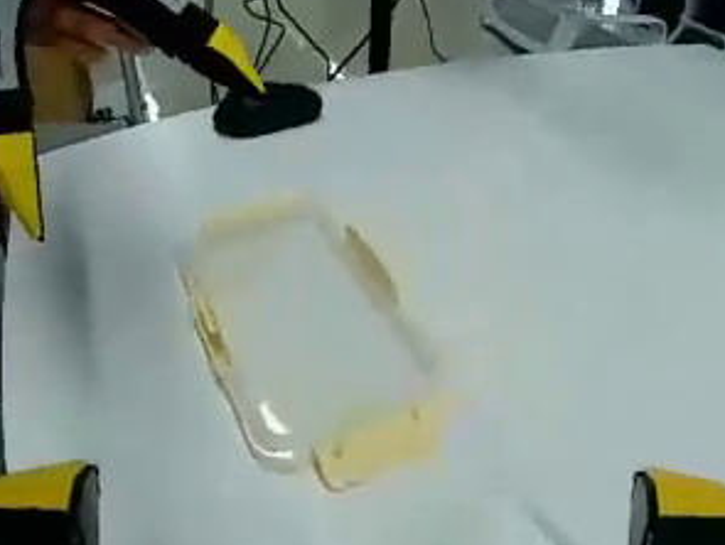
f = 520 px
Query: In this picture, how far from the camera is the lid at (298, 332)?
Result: 11.5 in.
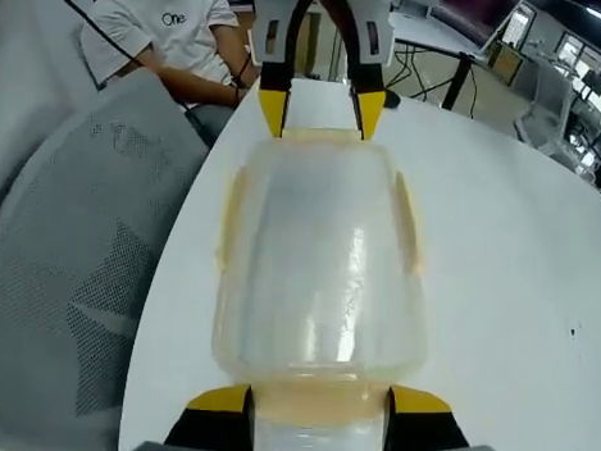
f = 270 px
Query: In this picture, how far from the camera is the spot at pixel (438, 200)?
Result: 13.7 in.
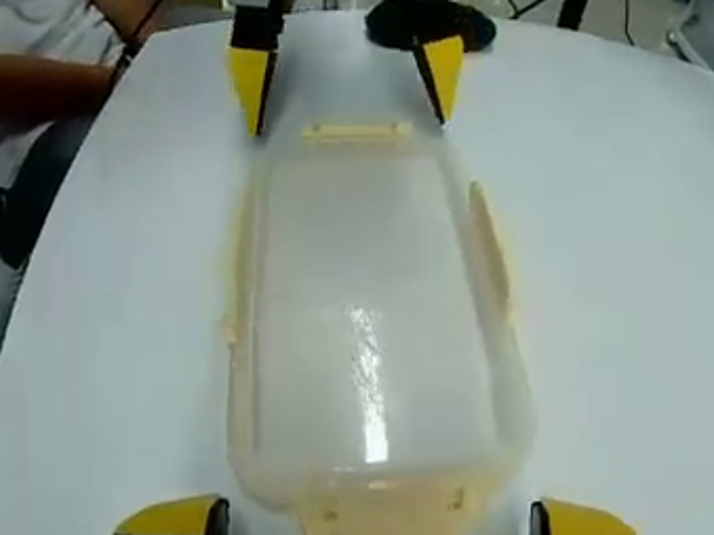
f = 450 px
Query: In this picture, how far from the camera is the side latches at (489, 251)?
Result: 7.8 in.
